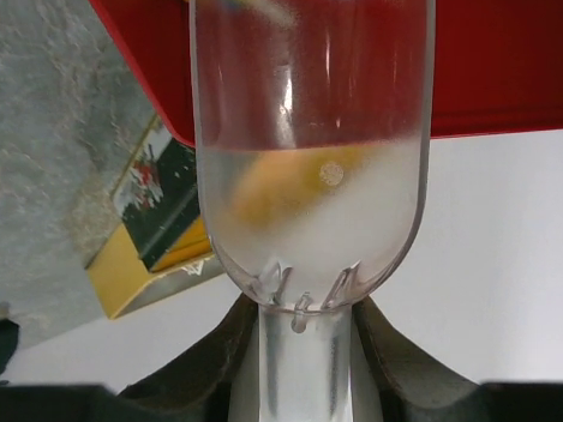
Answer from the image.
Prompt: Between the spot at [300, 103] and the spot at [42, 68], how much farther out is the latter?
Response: approximately 0.053 metres

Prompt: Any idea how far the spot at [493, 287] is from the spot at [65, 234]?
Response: approximately 0.473 metres

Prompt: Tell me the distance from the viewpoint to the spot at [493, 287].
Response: approximately 0.555 metres

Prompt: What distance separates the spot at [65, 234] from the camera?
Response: approximately 0.327 metres

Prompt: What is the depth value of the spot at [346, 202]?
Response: approximately 0.121 metres

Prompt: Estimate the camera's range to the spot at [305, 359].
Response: approximately 0.122 metres

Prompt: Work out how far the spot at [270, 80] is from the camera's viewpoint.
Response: approximately 0.121 metres

